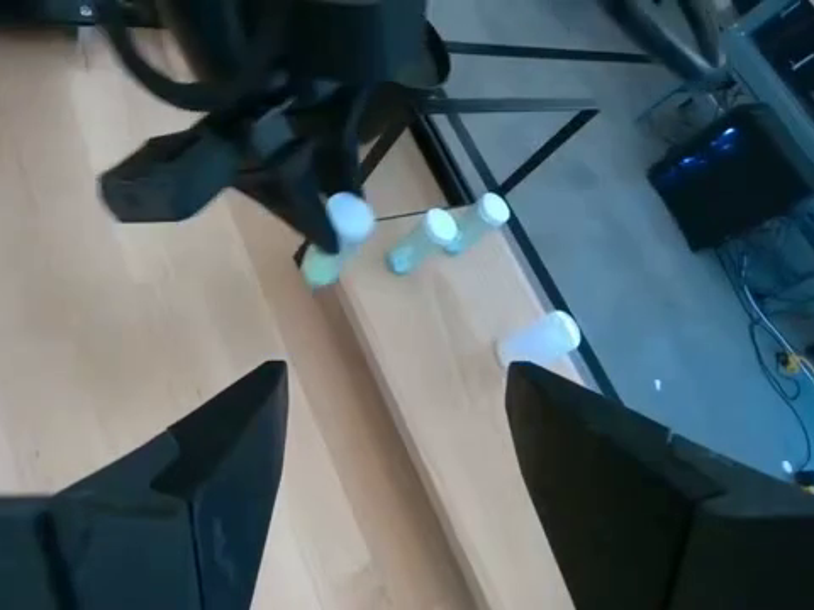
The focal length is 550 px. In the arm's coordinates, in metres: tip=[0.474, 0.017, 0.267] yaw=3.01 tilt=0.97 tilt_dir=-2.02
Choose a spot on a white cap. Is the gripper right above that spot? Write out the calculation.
White cap: at (348, 210)
Going straight down, the gripper lands at: (165, 551)
Offset right in the picture ≈ 0.043 m
Offset up in the picture ≈ 0.149 m
Picture right, in the arm's axes = (cos(yaw), sin(yaw)) = (cos(3.01), sin(3.01)) = (-0.991, 0.131)
Picture up, in the arm's axes = (-sin(yaw), cos(yaw)) = (-0.131, -0.991)
Move = offset right · picture right + offset up · picture up = 0.043 · (-0.991, 0.131) + 0.149 · (-0.131, -0.991) = (-0.062, -0.142) m
Target = tip + move = (0.474, 0.017) + (-0.062, -0.142) = (0.412, -0.125) m
Distance to move = √((-0.062)² + (-0.142)²) = 0.155 m
Lined up (within 0.02 m)? 0.155 ≥ 0.02, so no
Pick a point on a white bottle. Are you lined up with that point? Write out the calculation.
White bottle: at (487, 214)
Going straight down, the gripper lands at: (165, 551)
Offset right in the picture ≈ 0.192 m
Offset up in the picture ≈ 0.245 m
Picture right, in the arm's axes = (cos(yaw), sin(yaw)) = (cos(3.01), sin(3.01)) = (-0.991, 0.131)
Picture up, in the arm's axes = (-sin(yaw), cos(yaw)) = (-0.131, -0.991)
Move = offset right · picture right + offset up · picture up = 0.192 · (-0.991, 0.131) + 0.245 · (-0.131, -0.991) = (-0.222, -0.218) m
Target = tip + move = (0.474, 0.017) + (-0.222, -0.218) = (0.252, -0.201) m
Distance to move = √((-0.222)² + (-0.218)²) = 0.311 m
Lined up (within 0.02 m)? 0.311 ≥ 0.02, so no
